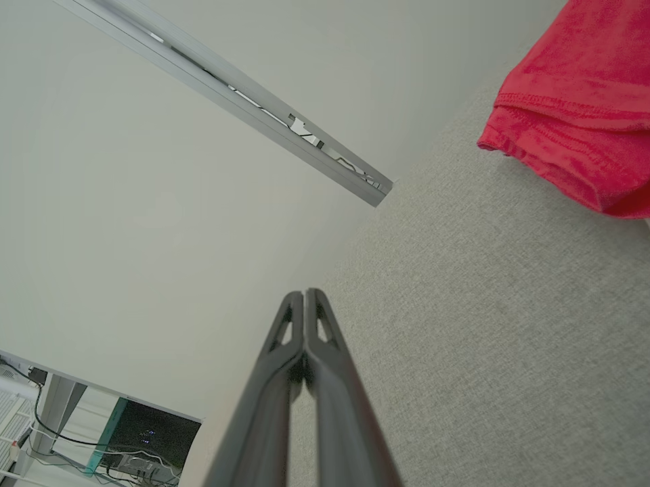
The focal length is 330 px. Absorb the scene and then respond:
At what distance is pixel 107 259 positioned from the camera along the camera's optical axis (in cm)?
79.9

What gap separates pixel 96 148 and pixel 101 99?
0.10 m

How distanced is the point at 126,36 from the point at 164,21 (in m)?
0.07

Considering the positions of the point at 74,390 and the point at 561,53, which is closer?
the point at 561,53

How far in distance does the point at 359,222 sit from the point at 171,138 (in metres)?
0.44

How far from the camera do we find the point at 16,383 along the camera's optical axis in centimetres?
122.5

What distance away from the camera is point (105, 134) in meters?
0.66

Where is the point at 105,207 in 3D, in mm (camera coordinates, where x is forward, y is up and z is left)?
(736, 83, 506)

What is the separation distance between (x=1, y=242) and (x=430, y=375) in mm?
1027

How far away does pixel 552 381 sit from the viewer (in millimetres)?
163

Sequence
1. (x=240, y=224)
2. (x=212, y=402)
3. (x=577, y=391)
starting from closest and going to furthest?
(x=577, y=391), (x=240, y=224), (x=212, y=402)

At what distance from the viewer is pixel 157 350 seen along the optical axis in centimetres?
95.1

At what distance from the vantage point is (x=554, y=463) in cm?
14.5

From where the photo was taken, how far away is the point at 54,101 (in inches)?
24.62

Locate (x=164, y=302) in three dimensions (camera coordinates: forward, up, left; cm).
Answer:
(86.8, -15.9, 43.9)

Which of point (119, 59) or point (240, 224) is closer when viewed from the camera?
point (119, 59)

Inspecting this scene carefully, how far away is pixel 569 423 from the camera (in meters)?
0.15

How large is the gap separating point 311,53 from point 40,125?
1.838 ft

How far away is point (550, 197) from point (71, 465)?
6.563 ft

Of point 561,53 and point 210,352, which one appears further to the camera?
point 210,352

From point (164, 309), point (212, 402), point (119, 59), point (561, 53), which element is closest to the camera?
point (561, 53)

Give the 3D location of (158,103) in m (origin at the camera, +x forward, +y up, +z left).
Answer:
(0.645, 0.272, 0.326)

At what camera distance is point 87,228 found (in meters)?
0.76
